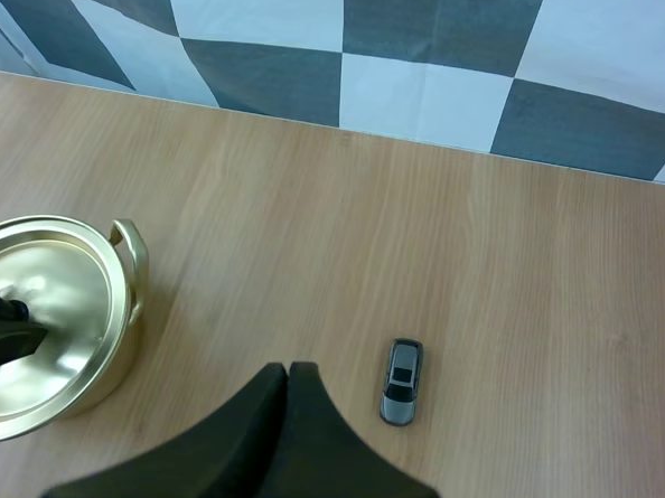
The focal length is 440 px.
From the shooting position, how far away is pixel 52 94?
0.504 meters

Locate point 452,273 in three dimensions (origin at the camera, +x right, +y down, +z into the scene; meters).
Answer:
(0.107, 0.022, 0.383)

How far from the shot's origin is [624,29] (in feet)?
1.010

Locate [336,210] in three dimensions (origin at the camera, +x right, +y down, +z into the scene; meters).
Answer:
(0.004, -0.036, 0.416)

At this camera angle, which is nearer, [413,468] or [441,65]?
[413,468]

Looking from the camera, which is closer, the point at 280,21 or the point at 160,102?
the point at 280,21

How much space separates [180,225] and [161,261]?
3.9cm

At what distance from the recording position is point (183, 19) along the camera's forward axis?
0.417m

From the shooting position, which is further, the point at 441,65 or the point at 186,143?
the point at 186,143

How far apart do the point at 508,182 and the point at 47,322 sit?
0.409 metres

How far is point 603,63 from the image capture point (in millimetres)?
332

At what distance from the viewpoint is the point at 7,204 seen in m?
0.445

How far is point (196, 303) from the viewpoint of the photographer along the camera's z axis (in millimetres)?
387

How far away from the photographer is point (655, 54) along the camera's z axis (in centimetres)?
31.3

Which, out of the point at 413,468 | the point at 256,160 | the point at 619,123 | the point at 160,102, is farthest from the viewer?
the point at 160,102

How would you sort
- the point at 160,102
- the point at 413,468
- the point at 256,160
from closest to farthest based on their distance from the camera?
1. the point at 413,468
2. the point at 256,160
3. the point at 160,102

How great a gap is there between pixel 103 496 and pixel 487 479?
1.100 feet

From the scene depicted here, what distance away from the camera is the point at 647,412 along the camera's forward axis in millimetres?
327

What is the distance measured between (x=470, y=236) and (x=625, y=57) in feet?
0.582

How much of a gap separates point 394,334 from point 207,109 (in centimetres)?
31.5

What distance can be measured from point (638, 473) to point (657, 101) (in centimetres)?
28.7

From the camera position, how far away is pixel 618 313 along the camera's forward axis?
0.359 m

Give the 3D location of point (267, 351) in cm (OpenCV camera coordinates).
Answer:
(-5.5, 8.7, 36.5)
